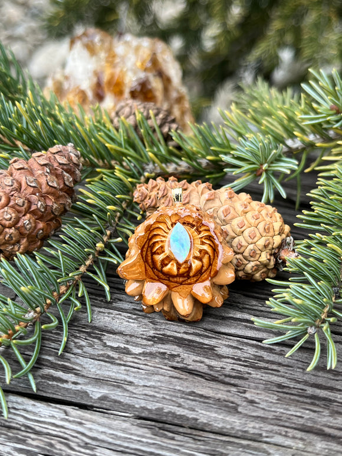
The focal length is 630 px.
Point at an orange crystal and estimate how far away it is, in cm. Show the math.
Location: (121, 74)
Endpoints: (54, 69), (183, 85)
Span in pixels = sqrt((183 - 54)**2 + (85 - 69)**2) = 130 px
Actual span ~ 6.2 cm
Depth = focal length * actual span / span in pixels = 630 * 6.2 / 130 = 30.0 cm
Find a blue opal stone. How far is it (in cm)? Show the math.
Location: (180, 242)
Endpoints: (178, 222), (181, 262)
Span in pixels = sqrt((181 - 178)**2 + (262 - 222)**2) = 40 px
Actual span ~ 1.2 cm
Depth = focal length * actual span / span in pixels = 630 * 1.2 / 40 = 18.9 cm
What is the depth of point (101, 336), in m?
0.18
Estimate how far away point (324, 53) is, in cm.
28.9
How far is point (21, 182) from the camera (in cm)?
18.5
